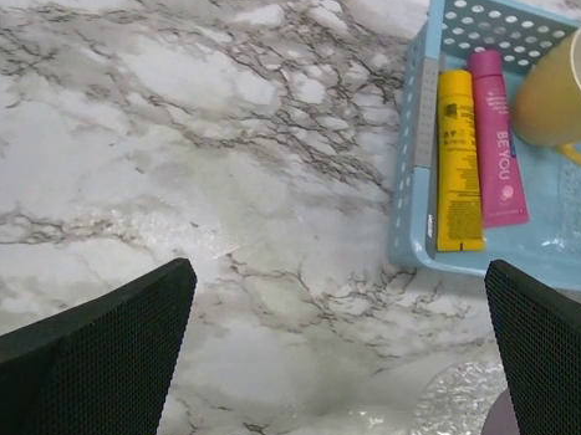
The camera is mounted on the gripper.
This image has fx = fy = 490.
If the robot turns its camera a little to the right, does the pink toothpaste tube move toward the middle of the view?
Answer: yes
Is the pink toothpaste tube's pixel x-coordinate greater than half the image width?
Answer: yes
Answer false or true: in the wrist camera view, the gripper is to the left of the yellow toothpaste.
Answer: true
